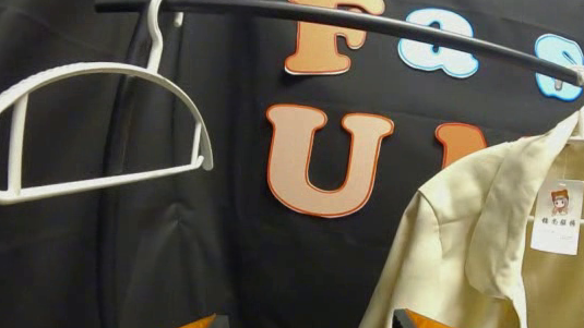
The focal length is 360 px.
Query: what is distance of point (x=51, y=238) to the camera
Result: It's roughly 52.6 cm from the lens.
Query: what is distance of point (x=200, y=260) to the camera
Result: It's roughly 102.4 cm from the lens.
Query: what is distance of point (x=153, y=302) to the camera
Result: It's roughly 86.7 cm from the lens.
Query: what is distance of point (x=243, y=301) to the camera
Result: It's roughly 106.0 cm from the lens.
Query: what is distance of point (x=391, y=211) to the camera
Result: It's roughly 92.0 cm from the lens.
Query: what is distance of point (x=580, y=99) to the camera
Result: It's roughly 82.2 cm from the lens.
